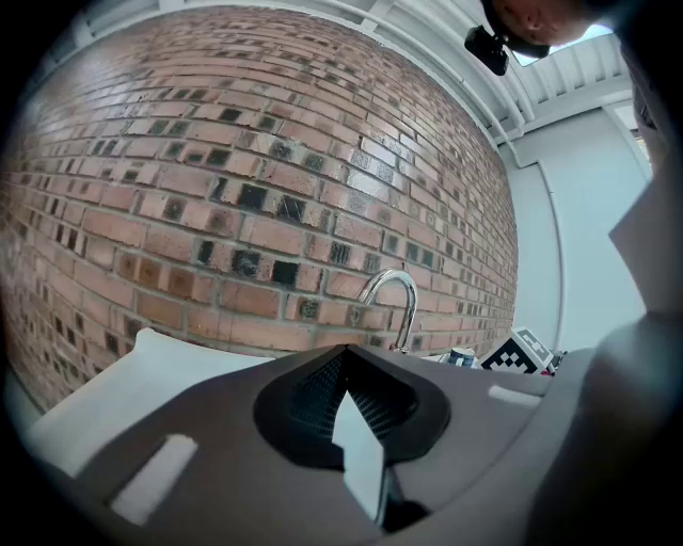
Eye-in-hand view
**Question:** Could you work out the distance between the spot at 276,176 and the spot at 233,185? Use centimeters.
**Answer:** 8.5 centimeters.

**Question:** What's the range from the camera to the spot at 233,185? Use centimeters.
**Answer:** 24.5 centimeters.

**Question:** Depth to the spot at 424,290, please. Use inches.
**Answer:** 16.9 inches.

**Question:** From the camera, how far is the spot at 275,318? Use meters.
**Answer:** 0.279 meters.

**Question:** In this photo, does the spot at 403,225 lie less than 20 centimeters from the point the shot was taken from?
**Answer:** No.

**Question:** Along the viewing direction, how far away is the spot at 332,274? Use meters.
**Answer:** 0.323 meters.

